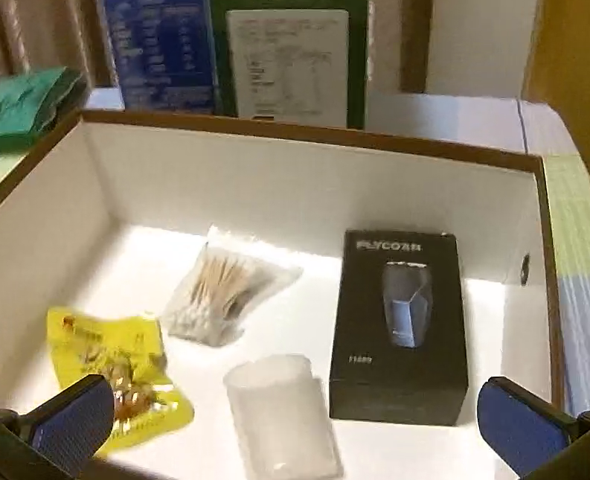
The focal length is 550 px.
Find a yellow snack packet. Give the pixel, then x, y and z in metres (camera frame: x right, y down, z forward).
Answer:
[108,349], at (-0.130, 0.076, 0.367)

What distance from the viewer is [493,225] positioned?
371 millimetres

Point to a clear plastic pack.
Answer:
[283,416]

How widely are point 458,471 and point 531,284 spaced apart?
4.70 inches

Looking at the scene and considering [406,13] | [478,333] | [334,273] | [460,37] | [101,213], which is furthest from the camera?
[406,13]

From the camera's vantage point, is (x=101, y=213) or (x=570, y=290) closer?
(x=570, y=290)

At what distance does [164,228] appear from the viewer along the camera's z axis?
46.9 centimetres

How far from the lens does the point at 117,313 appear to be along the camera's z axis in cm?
40.5

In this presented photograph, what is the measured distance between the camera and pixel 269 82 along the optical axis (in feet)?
1.48

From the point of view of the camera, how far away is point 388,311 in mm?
338

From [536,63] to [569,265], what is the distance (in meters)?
0.29

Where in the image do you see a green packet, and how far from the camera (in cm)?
(0, 114), 55.6 cm

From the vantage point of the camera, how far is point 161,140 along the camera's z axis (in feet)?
1.32

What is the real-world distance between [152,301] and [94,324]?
5.2cm

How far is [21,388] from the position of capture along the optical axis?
1.165 ft

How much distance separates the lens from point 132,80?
1.541 ft

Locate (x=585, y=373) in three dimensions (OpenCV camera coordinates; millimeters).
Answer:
(204, 94, 346)

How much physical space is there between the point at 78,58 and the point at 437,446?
60.89 inches

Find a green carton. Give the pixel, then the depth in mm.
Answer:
(286, 30), 416 mm

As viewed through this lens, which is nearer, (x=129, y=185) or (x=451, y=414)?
(x=451, y=414)

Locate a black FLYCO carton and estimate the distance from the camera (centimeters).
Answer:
[399,320], 33.3 centimeters

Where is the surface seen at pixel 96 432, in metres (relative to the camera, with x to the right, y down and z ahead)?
(-0.044, 0.042, 0.112)

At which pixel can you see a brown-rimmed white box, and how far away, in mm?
(312,137), 367 mm
